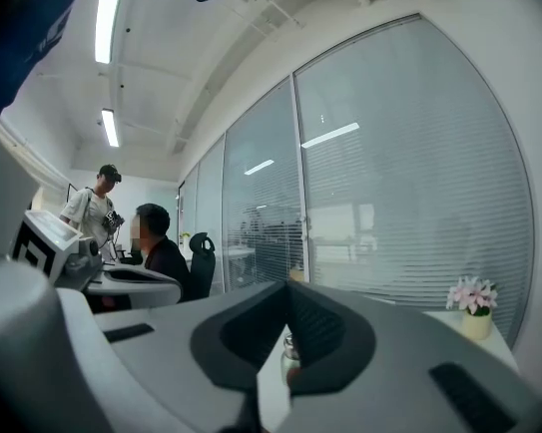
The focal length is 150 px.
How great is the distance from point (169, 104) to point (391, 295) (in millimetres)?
3923

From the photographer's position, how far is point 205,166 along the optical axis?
2.193 meters

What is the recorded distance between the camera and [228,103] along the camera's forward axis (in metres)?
1.739

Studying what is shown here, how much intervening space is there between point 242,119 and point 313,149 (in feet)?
3.456

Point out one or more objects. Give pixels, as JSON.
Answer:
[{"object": "cup", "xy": [289, 350]}]

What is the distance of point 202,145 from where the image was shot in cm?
240.9

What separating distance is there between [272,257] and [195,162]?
8.524 ft

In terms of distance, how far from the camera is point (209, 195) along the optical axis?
196.1 cm

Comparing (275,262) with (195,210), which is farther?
(195,210)

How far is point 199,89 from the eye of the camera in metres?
1.856

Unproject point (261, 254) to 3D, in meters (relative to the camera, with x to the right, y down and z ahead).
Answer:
(-0.077, 0.289, 1.122)

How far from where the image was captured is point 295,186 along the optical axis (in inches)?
34.54

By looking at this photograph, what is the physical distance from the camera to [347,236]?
0.644 m

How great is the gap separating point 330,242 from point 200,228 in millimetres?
2048

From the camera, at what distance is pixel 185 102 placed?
2132 mm

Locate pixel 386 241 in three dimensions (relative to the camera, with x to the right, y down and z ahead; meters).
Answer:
(0.470, 0.111, 0.513)

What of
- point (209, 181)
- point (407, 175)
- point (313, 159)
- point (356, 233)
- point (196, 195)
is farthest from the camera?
point (196, 195)
